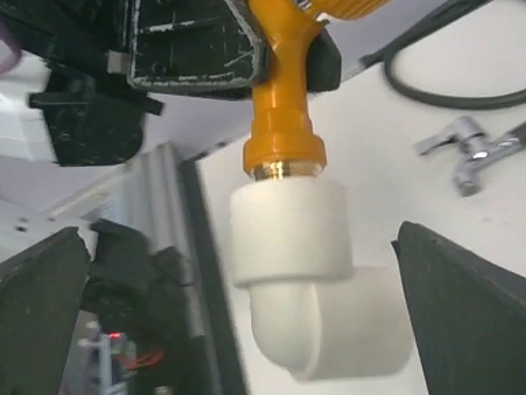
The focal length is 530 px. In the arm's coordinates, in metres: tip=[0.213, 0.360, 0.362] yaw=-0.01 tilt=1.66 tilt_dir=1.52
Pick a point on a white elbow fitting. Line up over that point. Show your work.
White elbow fitting: pixel (329, 319)
Spot straight below the gripper: (253, 250)
Gap right in the picture ≈ 0.016 m
Gap up in the picture ≈ -0.019 m
Picture right, in the arm's axes = (cos(yaw), sin(yaw)) = (cos(-0.01), sin(-0.01)) = (1.000, -0.010)
Picture up, in the arm's axes = (-sin(yaw), cos(yaw)) = (0.010, 1.000)
Move = gap right × picture right + gap up × picture up = 0.016 × (1.000, -0.010) + (-0.019) × (0.010, 1.000) = (0.016, -0.019) m
New position = tip + move = (0.213, 0.360) + (0.016, -0.019) = (0.229, 0.341) m
Distance to move = √(0.016² + (-0.019)²) = 0.025 m
Lined up already (within 0.02 m)? 0.025 ≥ 0.02, so no
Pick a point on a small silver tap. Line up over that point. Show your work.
Small silver tap: pixel (478, 148)
Spot straight below the gripper: (253, 250)
Gap right in the picture ≈ 0.102 m
Gap up in the picture ≈ 0.298 m
Picture right, in the arm's axes = (cos(yaw), sin(yaw)) = (cos(-0.01), sin(-0.01)) = (1.000, -0.010)
Picture up, in the arm's axes = (-sin(yaw), cos(yaw)) = (0.010, 1.000)
Move = gap right × picture right + gap up × picture up = 0.102 × (1.000, -0.010) + 0.298 × (0.010, 1.000) = (0.105, 0.297) m
New position = tip + move = (0.213, 0.360) + (0.105, 0.297) = (0.318, 0.657) m
Distance to move = √(0.105² + 0.297²) = 0.315 m
Lined up already (within 0.02 m)? 0.315 ≥ 0.02, so no
